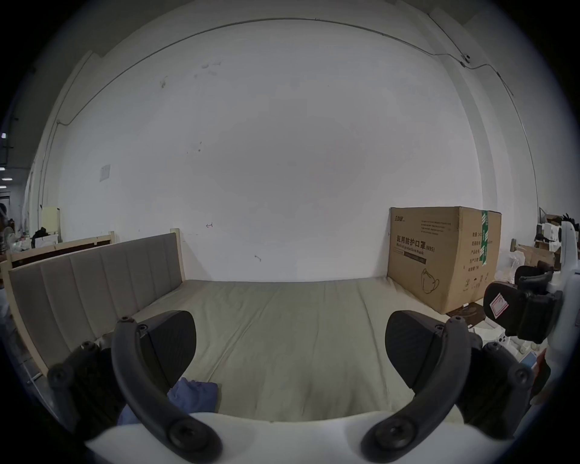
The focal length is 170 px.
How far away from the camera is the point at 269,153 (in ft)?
3.39

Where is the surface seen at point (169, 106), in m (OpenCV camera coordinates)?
(-1.039, -1.082, 0.958)

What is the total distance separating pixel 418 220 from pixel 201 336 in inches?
46.05

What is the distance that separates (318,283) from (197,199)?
3.232 feet

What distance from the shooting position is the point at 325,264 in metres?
1.11

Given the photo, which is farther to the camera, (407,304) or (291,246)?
(291,246)

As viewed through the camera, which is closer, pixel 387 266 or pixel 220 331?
pixel 220 331

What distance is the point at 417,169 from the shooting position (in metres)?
1.03

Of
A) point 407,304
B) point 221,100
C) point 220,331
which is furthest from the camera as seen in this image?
point 221,100

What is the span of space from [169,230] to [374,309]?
140.5 centimetres

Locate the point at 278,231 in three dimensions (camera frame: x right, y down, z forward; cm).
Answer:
(-7.4, -0.9, 108.7)

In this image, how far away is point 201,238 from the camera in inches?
42.84

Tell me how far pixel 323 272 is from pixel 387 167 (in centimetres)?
86.4

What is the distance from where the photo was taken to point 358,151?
102.9 cm

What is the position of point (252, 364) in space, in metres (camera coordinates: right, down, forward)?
(-0.115, 0.397, 0.414)

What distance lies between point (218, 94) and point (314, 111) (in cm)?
75.7

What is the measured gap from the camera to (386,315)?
62.5cm

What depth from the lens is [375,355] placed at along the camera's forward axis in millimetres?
414

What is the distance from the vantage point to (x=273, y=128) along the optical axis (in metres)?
1.01

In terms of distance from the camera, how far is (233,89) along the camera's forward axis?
96.8 centimetres

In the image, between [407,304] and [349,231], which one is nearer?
[407,304]

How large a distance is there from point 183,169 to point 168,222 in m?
0.40

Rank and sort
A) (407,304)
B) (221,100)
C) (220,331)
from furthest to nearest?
(221,100) → (407,304) → (220,331)
